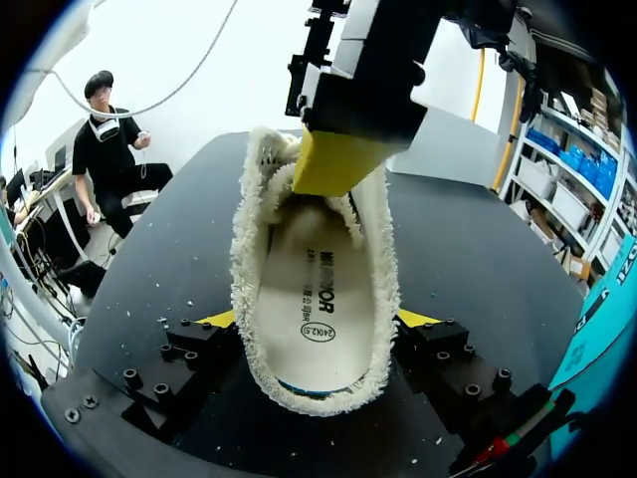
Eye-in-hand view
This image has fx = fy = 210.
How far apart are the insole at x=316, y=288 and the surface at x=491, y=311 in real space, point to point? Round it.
16 cm.
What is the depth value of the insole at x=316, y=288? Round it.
12 cm.
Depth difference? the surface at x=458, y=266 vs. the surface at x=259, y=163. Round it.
7 cm.
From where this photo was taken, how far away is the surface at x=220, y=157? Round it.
36 cm.
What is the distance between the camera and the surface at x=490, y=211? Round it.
29 cm.
